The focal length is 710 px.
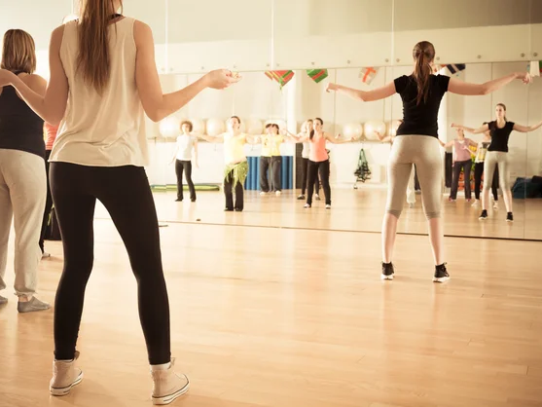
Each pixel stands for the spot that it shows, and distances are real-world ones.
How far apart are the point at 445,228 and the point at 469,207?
3.36 feet

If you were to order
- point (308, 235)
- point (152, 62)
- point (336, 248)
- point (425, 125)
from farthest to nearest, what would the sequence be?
point (308, 235)
point (336, 248)
point (425, 125)
point (152, 62)

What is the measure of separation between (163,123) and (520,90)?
4.43 meters

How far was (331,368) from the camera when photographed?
275 centimetres

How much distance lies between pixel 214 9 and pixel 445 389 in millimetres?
7255

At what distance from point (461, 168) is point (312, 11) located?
255cm

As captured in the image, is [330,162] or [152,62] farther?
[330,162]

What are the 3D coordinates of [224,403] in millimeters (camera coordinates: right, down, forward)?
(-157, 671, 2373)

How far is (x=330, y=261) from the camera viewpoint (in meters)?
5.58

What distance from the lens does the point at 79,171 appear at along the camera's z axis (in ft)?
7.39

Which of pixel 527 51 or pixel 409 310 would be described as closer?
pixel 409 310

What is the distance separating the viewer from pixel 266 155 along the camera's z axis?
8984 mm

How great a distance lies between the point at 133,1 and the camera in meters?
9.29

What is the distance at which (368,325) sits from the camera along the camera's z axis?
3.47m

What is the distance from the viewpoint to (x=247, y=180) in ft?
29.9

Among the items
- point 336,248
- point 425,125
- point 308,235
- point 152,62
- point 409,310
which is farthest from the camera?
point 308,235

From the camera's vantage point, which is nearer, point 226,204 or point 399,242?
point 399,242

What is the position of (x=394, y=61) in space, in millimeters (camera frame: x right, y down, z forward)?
(1396, -1599, 7997)

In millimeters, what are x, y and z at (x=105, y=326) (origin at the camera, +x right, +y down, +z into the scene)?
(-803, 597, 3431)

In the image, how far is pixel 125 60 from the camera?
2.27 metres

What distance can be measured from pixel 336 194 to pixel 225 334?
6153 millimetres

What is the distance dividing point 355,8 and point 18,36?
211 inches

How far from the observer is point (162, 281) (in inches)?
92.1
